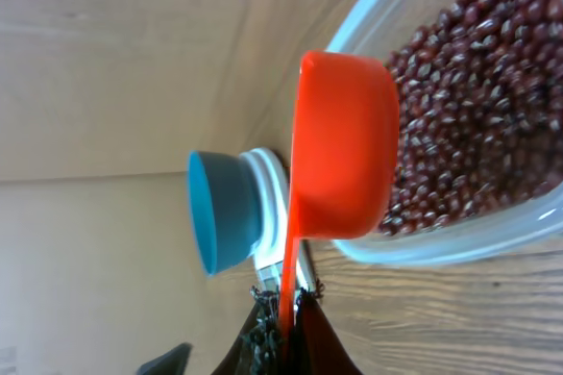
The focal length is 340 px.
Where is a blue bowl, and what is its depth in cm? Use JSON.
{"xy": [223, 203], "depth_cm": 37.8}
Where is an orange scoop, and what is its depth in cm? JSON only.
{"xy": [346, 105], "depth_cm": 9.3}
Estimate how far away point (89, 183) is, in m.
1.05
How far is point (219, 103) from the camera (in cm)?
70.9
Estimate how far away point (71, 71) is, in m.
0.57
